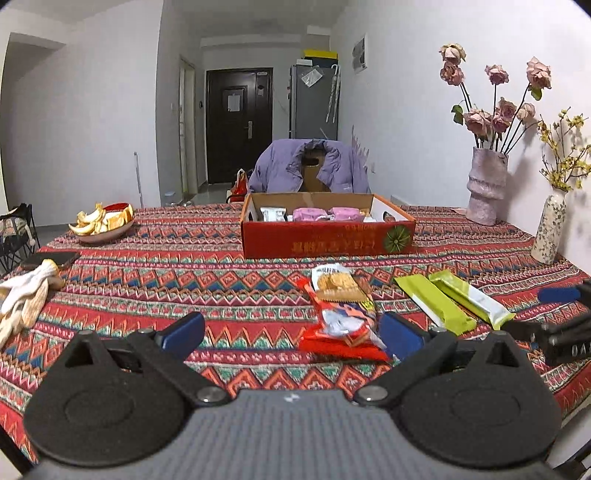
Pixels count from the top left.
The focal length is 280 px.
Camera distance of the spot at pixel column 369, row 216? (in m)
0.66 m
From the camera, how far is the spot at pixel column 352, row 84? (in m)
2.31 m
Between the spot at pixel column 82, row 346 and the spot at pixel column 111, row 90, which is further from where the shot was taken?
the spot at pixel column 111, row 90
